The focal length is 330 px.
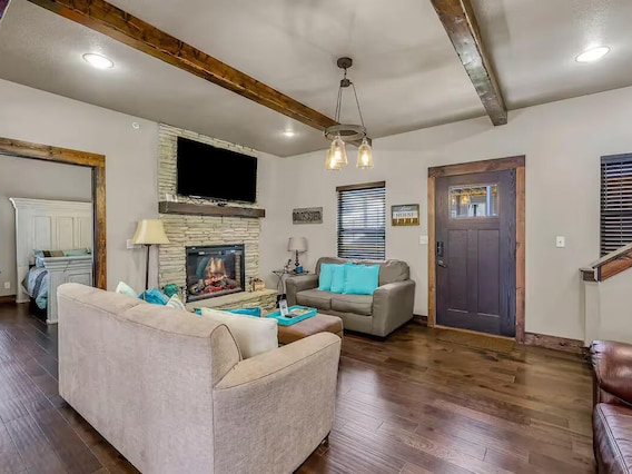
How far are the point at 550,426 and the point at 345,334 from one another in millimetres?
2307

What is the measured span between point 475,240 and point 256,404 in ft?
11.5

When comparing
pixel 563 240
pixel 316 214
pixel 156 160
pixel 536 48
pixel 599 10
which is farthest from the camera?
pixel 316 214

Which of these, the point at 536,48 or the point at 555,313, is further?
the point at 555,313

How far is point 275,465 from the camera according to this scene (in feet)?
5.01

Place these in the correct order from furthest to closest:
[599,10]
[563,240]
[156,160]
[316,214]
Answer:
[316,214] → [156,160] → [563,240] → [599,10]

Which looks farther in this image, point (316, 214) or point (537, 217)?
point (316, 214)

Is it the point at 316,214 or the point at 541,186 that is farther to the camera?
the point at 316,214

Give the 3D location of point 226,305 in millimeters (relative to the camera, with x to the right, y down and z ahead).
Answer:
(-1251, 960, 4593)

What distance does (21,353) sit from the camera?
11.2 ft

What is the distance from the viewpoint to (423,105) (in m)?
3.63

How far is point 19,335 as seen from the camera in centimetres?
400

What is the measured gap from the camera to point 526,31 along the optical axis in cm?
230

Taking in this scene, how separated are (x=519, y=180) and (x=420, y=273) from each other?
1.64 m

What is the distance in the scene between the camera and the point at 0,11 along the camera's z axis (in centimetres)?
170

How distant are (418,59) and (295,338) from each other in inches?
101

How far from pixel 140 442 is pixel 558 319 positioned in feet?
13.1

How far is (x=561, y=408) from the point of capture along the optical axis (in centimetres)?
230

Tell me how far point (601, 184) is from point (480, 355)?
7.04 feet

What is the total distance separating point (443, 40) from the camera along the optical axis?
2422 millimetres

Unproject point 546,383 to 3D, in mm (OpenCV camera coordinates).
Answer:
(1934, 1225, 2704)

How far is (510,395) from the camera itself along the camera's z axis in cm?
250

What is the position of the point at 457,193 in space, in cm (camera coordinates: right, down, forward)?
(182, -56, 417)
